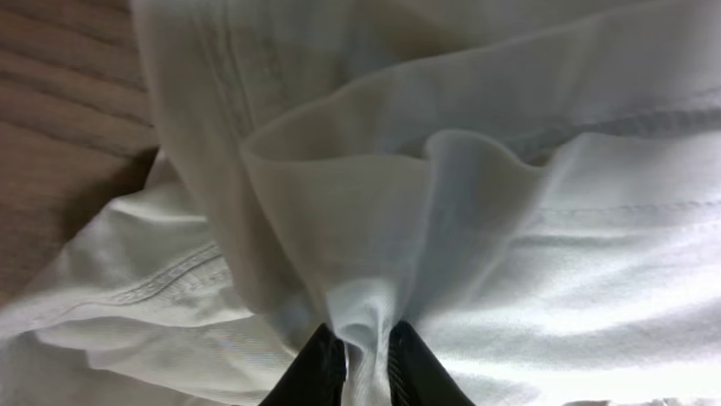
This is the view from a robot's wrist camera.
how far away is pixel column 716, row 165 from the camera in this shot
8.5 centimeters
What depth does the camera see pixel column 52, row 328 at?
10.2 centimeters
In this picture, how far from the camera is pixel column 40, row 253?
9.9 centimeters
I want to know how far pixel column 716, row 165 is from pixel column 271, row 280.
10.8 centimeters
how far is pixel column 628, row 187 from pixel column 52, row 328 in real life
14.9 centimeters
